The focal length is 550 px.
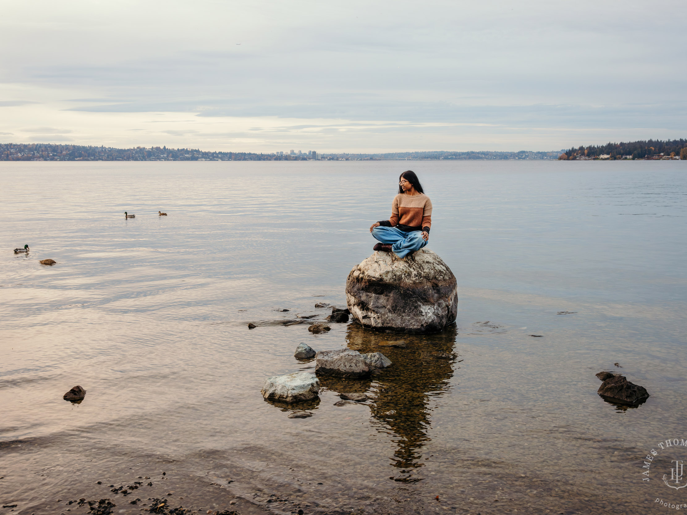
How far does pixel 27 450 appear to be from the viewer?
287 inches

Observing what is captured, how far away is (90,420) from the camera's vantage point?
8250mm

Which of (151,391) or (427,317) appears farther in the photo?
(427,317)

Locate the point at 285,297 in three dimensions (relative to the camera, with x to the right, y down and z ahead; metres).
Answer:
(-1.75, 1.20, 16.71)

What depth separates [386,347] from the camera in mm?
11970

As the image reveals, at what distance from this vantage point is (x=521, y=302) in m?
16.2

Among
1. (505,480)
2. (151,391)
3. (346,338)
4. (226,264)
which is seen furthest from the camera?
(226,264)

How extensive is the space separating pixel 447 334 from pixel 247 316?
516 centimetres

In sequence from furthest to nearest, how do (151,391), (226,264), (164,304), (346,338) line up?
(226,264) > (164,304) > (346,338) > (151,391)

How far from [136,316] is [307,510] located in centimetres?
966

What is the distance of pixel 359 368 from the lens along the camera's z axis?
10.1m

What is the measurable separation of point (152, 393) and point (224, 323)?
445 centimetres

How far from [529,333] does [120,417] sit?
9167mm

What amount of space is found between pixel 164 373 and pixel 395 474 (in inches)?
208

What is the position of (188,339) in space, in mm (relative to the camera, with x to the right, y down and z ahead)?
(-3509, 1856, 12404)

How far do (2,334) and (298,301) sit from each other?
7.50 m

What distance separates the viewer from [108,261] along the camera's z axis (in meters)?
22.5

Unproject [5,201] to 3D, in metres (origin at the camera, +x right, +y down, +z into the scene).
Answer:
(-34.40, -5.71, 55.56)

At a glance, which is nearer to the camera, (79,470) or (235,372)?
(79,470)

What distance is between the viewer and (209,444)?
7.56 m

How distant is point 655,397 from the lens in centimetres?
942

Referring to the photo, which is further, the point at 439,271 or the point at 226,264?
the point at 226,264

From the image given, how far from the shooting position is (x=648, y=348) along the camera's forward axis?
12049mm
